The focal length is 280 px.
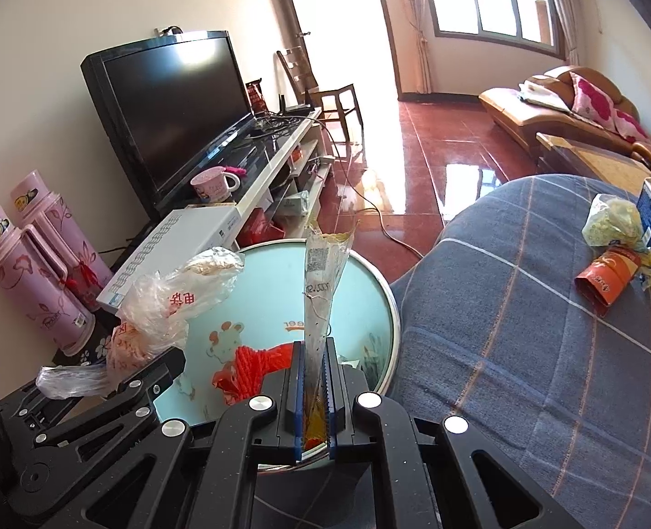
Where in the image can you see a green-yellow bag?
(610, 220)

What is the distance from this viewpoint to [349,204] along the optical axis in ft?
4.857

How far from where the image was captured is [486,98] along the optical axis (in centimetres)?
185.0

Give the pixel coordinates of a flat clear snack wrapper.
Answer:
(322, 288)

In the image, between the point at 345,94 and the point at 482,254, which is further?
the point at 345,94

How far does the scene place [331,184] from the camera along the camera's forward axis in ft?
5.465

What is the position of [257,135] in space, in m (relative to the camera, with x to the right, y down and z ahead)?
(-0.302, -0.592, 1.168)

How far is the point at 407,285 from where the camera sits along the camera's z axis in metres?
0.230

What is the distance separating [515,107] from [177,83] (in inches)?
81.99

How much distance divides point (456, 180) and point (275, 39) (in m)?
1.776

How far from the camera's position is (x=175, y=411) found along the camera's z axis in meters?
0.198

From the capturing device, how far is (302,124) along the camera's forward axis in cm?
118.8

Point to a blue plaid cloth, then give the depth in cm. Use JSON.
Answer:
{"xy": [519, 343], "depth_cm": 14.9}

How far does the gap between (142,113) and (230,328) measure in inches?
24.92

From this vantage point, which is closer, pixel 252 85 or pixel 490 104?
pixel 252 85

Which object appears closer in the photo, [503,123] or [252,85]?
[252,85]

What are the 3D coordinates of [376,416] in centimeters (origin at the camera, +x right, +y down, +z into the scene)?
(1.4, 4.1, 6.8)

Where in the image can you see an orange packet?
(605, 279)

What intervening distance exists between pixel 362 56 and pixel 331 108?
1298 millimetres

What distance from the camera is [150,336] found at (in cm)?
14.2

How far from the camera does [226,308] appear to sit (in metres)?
0.306
